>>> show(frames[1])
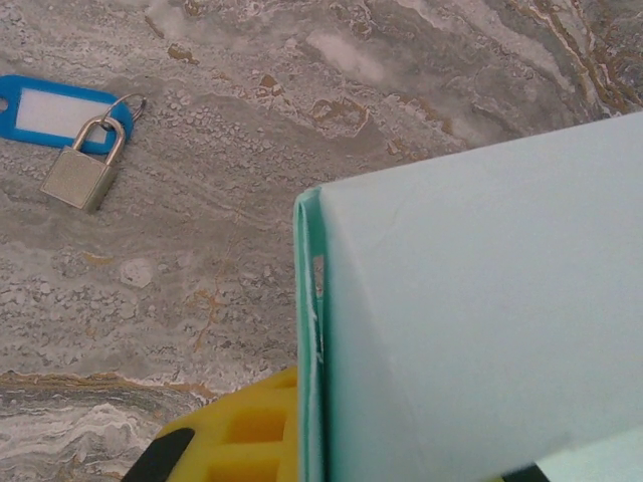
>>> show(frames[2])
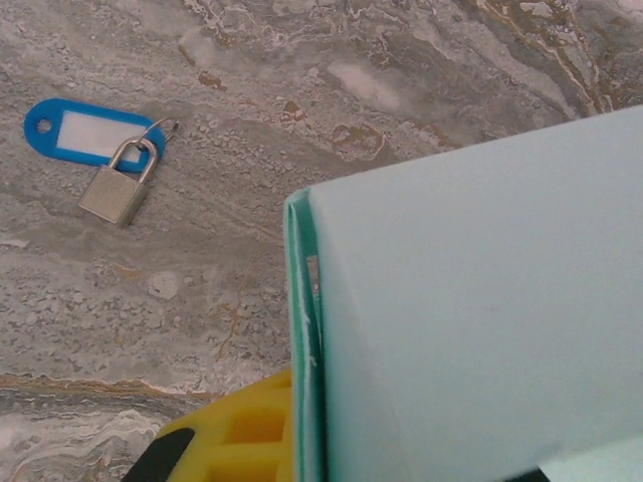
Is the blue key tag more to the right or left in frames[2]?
left
